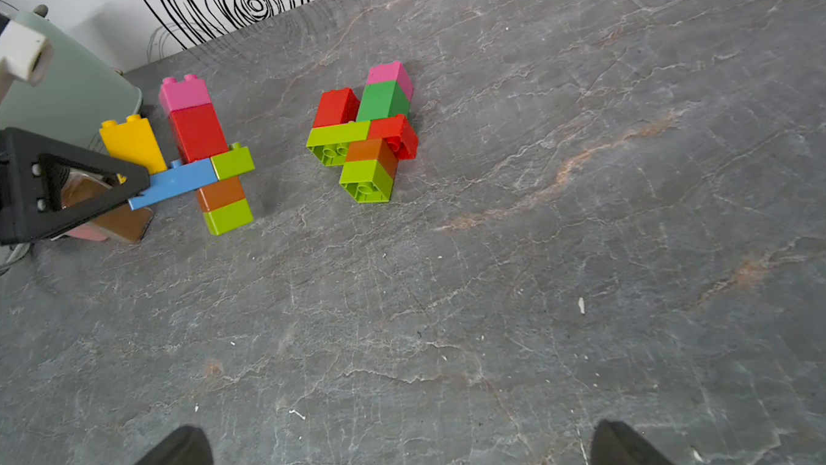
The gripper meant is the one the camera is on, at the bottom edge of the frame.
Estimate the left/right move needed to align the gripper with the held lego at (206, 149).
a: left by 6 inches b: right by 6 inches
a

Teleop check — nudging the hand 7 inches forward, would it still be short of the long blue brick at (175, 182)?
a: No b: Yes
b

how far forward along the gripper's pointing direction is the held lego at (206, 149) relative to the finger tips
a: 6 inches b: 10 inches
b

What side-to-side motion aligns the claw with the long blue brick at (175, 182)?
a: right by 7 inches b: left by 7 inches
b

